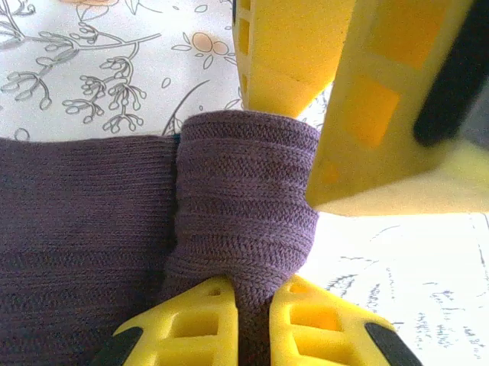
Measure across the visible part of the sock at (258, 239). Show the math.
Actual span ≈ 4.2 cm
Edge pixels: (175, 230), (310, 246)
Apparent span = sqrt((310 - 175)^2 + (246 - 230)^2) = 136 px
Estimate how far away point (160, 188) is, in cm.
11.0
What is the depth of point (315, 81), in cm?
9.9
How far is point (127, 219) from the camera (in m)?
0.103
